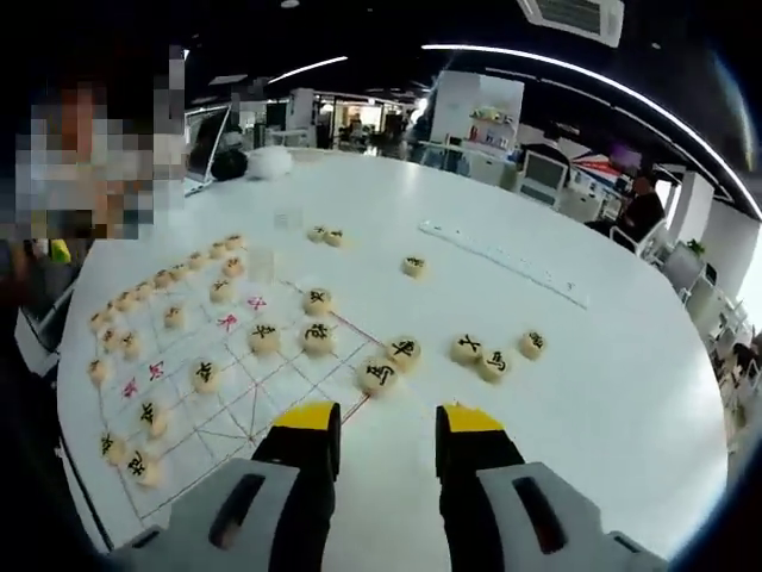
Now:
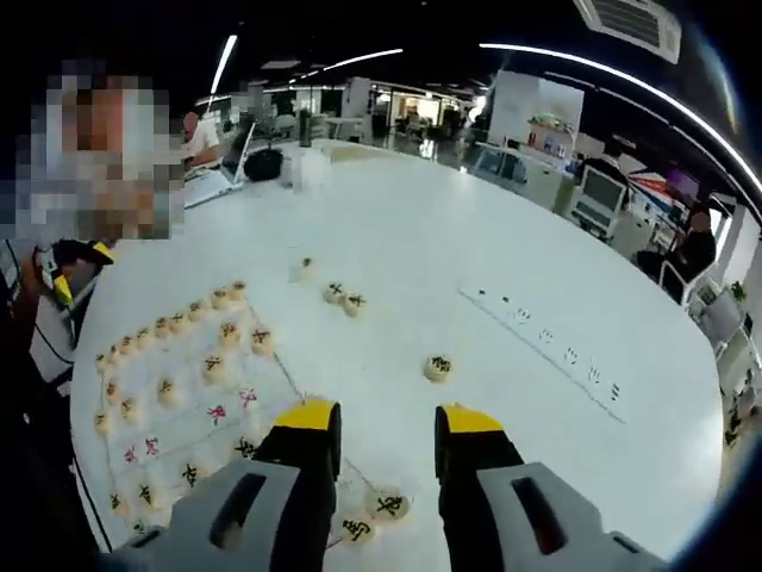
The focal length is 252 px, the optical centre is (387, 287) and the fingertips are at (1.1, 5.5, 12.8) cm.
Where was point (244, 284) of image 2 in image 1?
[239, 236]
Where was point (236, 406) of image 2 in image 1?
[246, 312]
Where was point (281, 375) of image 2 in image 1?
[286, 285]
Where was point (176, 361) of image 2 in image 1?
[181, 295]
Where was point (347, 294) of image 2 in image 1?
[328, 232]
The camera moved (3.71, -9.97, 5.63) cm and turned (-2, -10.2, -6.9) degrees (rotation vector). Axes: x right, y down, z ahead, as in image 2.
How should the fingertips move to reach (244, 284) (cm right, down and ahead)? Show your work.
Same point in image 1: (239, 236)
Lens distortion: too large to triangulate
Estimated depth ≈ 27.1 cm
Right of the camera ≈ -17.3 cm
Down from the camera ≈ -0.4 cm
Offset = (right, down, depth) - fingertips = (-17.3, -0.4, 27.1) - (1.1, 5.5, 12.8) = (-18.4, -5.9, 14.3) cm
Is that point where the fingertips would close? no
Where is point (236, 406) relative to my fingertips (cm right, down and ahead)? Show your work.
Same point in image 1: (246, 312)
Lens distortion: too large to triangulate
Estimated depth ≈ 16.8 cm
Right of the camera ≈ -12.8 cm
Down from the camera ≈ 10.1 cm
Offset = (right, down, depth) - fingertips = (-12.8, 10.1, 16.8) - (1.1, 5.5, 12.8) = (-13.9, 4.6, 4.0) cm
Is that point where the fingertips would close? no
